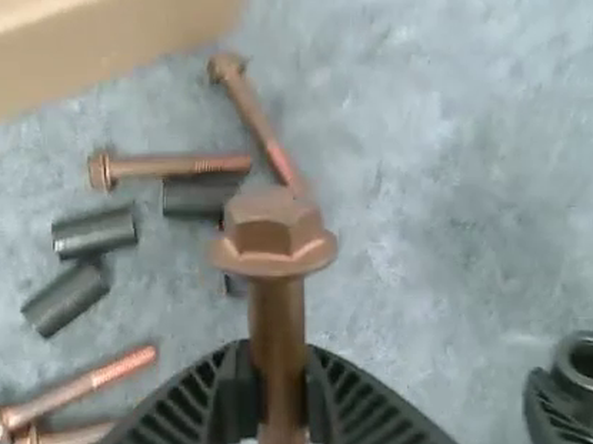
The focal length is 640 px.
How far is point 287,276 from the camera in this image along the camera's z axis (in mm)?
117

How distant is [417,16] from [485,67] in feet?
0.153

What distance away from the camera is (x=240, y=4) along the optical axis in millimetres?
344

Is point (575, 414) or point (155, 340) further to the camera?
point (155, 340)

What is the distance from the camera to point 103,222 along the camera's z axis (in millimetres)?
285

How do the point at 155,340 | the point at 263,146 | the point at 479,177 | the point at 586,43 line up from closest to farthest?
the point at 155,340 < the point at 263,146 < the point at 479,177 < the point at 586,43

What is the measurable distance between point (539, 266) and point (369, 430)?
0.261 m

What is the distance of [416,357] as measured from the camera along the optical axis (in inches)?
12.20

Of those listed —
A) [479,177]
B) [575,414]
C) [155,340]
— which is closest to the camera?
[575,414]

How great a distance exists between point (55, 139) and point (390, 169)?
0.164 metres

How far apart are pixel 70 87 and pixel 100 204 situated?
0.057 m

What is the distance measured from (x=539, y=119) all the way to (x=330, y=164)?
124 mm

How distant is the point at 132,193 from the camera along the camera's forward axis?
307 mm

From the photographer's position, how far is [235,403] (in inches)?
4.67

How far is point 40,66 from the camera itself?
0.920 feet

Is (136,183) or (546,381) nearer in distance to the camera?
(546,381)

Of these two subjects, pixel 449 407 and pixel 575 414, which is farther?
pixel 449 407

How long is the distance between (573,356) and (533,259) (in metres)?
0.167

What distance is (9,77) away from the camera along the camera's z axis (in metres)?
0.277

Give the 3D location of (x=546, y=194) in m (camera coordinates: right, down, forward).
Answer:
(0.135, -0.015, 0.347)

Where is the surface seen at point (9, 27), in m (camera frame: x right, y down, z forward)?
(-0.107, -0.072, 0.248)

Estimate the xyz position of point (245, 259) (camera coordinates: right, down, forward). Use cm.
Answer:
(-1.0, 0.7, 11.9)

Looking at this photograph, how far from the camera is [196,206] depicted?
0.968 feet
